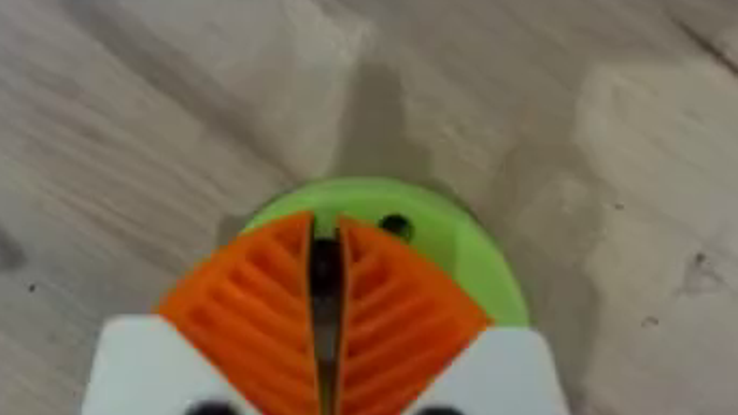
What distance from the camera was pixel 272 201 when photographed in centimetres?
21.3

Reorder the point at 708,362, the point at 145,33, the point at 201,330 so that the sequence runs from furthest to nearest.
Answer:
the point at 708,362 → the point at 145,33 → the point at 201,330

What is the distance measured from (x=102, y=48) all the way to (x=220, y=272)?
7.7 cm

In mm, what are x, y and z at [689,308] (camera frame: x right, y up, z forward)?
(88, -28, 224)

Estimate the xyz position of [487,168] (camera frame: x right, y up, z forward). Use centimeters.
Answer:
(3.1, 1.0, 21.5)

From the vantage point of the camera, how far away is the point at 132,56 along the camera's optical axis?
0.21 metres

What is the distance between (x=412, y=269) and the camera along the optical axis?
17.8cm

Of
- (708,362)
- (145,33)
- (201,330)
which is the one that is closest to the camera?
(201,330)

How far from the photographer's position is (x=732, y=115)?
0.21 meters

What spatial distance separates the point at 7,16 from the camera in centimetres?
20.4

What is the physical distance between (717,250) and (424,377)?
0.347ft

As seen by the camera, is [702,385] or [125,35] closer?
[125,35]

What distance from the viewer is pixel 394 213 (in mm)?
200

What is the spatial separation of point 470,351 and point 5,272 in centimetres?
14.0

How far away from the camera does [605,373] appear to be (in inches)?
8.98

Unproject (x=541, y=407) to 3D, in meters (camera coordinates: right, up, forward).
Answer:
(0.031, -0.036, 0.144)

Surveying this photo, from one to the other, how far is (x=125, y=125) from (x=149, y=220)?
1.07 inches

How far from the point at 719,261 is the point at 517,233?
55mm

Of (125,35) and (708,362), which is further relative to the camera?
(708,362)

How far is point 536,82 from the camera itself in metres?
0.21

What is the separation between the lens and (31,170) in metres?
0.21

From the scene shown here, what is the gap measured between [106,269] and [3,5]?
0.08 meters

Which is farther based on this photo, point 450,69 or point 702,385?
point 702,385
